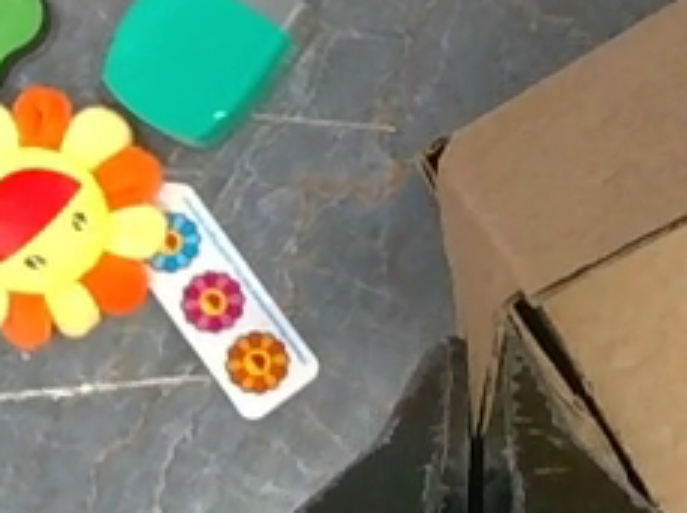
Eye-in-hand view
To tow the flower toy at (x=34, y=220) further from the centre of the photo, which side of it should the rope be tied to, left or right?
Answer:
left
If the flower toy gets towed away from the middle of the image, which side goes last, right or left?
Answer:
right
